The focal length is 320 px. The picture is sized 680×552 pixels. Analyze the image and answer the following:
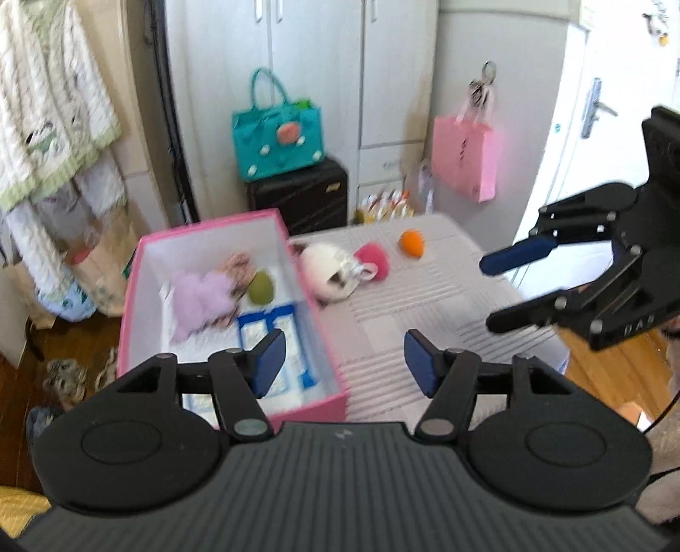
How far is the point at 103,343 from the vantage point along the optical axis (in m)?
0.988

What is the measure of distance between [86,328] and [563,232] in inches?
61.18

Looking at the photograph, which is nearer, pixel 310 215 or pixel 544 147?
pixel 544 147

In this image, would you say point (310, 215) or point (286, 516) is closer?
point (286, 516)

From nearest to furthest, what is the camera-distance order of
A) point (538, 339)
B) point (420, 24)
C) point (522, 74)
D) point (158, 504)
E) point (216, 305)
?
1. point (158, 504)
2. point (216, 305)
3. point (538, 339)
4. point (522, 74)
5. point (420, 24)

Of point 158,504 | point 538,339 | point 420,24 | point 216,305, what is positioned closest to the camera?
point 158,504

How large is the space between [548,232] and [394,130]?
3.892 ft

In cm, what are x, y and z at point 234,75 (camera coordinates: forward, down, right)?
(86.2, -61.0, -34.7)

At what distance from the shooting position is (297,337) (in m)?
0.366

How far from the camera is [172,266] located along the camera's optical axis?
0.403 m

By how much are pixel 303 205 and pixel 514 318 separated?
36.77 inches

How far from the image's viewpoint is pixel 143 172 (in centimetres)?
101.7

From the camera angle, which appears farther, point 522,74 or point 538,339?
point 522,74

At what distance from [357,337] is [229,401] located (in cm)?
33.0

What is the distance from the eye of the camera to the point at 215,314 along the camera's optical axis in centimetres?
35.6

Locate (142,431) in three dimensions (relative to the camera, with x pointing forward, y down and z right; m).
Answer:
(0.047, 0.033, -0.039)

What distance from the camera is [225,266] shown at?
1.307 ft

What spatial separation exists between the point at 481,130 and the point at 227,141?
2.825ft

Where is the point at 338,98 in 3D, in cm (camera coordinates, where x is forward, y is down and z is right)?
(106.0, -60.4, -1.2)

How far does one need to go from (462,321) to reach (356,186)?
1.028 meters

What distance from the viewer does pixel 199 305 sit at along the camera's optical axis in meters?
0.355

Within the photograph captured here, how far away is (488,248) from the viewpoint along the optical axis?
1104mm

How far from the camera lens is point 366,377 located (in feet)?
1.144
